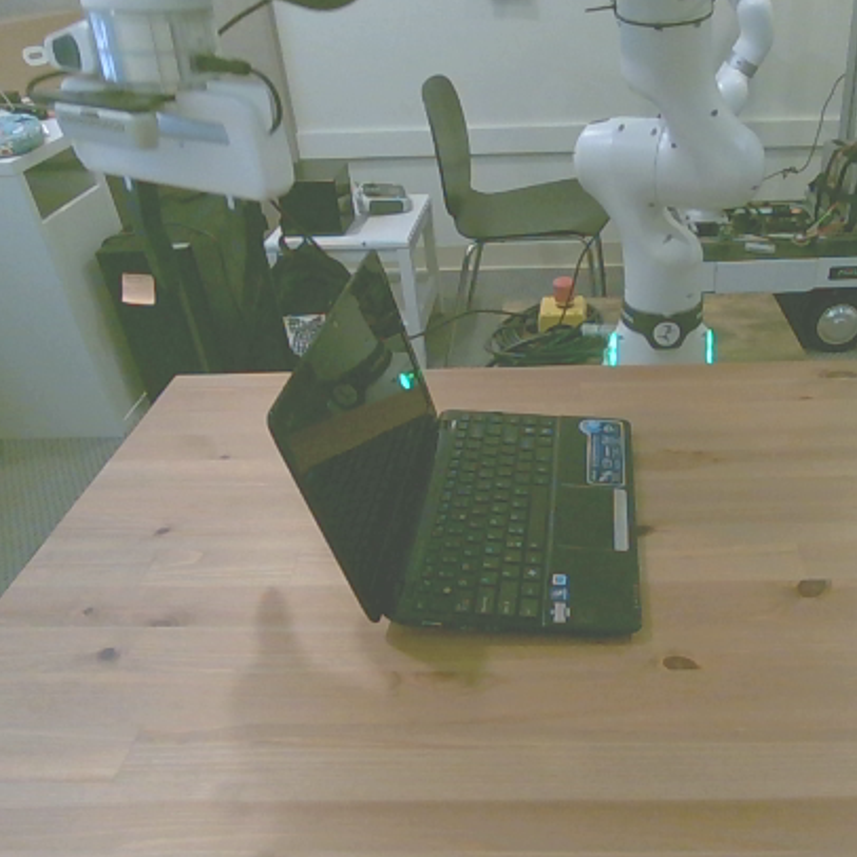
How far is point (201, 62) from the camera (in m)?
0.600
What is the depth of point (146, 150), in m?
0.647
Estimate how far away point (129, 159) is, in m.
0.659
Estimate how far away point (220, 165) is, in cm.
62.1
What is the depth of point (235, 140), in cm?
60.4
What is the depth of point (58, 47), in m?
0.617
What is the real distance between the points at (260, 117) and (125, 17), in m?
0.104
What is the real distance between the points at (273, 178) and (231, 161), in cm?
3.2
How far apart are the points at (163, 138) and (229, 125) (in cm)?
7.1
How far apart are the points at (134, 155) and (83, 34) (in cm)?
9.1
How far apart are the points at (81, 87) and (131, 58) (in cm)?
9.5
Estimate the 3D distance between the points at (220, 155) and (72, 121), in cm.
15.2
